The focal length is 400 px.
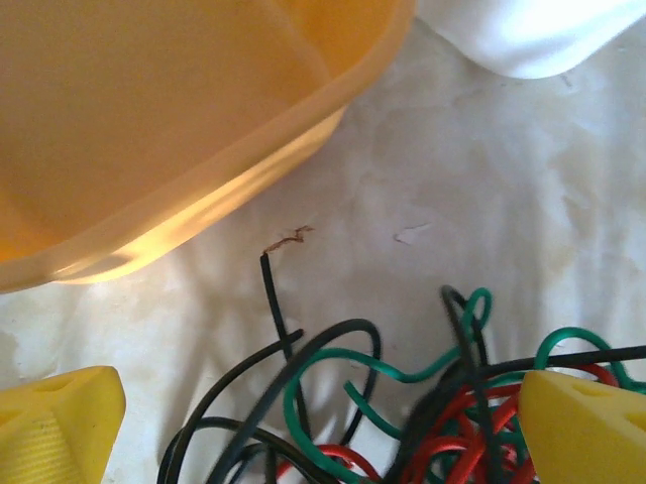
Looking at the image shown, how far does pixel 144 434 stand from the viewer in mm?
131

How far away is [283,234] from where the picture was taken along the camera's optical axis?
0.501 ft

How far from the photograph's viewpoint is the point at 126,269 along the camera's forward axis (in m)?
0.134

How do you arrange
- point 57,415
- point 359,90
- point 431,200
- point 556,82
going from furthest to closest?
point 556,82 > point 431,200 > point 359,90 > point 57,415

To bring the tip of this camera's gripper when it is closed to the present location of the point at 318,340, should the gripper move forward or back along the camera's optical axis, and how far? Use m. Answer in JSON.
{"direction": "forward", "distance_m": 0.047}

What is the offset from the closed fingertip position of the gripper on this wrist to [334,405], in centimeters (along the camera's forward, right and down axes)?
(4.7, 0.6, 2.3)

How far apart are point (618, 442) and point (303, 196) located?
119mm

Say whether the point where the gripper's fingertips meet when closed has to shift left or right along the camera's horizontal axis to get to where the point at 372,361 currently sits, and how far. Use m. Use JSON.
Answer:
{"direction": "right", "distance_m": 0.020}

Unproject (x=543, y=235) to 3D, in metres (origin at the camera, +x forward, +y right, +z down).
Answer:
(0.166, 0.096, -0.004)

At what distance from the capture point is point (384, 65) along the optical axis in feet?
0.325

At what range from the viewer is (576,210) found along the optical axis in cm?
17.1

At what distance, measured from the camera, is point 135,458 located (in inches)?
5.07

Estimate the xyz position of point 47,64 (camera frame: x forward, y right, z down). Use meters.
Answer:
(0.153, -0.105, -0.071)

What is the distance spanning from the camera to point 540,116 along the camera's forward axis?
0.592ft

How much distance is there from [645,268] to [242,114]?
18.2cm

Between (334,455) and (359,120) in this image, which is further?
(359,120)

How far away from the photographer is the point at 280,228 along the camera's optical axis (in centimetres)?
15.3

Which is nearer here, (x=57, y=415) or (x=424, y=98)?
(x=57, y=415)

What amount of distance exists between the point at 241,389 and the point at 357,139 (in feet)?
0.353

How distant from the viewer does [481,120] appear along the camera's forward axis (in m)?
0.176

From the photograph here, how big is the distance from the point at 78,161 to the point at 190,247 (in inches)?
2.06

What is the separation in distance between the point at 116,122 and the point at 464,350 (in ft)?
0.507

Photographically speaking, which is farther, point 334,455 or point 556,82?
point 556,82

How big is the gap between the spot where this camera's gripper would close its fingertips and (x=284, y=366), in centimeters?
4.9

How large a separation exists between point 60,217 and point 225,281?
63mm

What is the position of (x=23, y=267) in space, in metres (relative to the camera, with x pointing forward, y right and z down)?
(0.076, -0.057, 0.004)

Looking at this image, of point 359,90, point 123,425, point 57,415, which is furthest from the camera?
point 123,425
